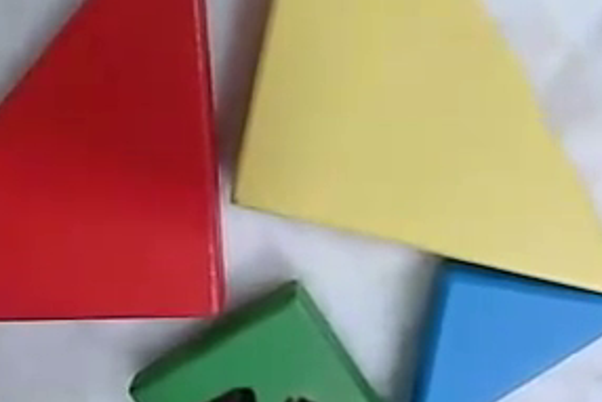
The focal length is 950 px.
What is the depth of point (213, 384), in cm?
16.3
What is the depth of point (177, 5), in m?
0.142
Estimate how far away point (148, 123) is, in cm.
14.9
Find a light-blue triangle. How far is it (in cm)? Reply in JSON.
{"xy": [499, 327], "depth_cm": 15.9}
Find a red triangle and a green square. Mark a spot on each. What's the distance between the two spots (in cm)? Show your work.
Red triangle: pixel (78, 211), depth ~ 15.4 cm
Green square: pixel (274, 348), depth ~ 16.0 cm
Gap in the image plane ~ 3.9 cm
Depth gap = 16.0 - 15.4 = 0.6 cm
Straight-line distance = sqrt(gap in the image plane**2 + depth gap**2) = sqrt(3.9**2 + 0.6**2) = 3.9 cm
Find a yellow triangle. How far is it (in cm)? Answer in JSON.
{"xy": [396, 123], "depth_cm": 14.8}
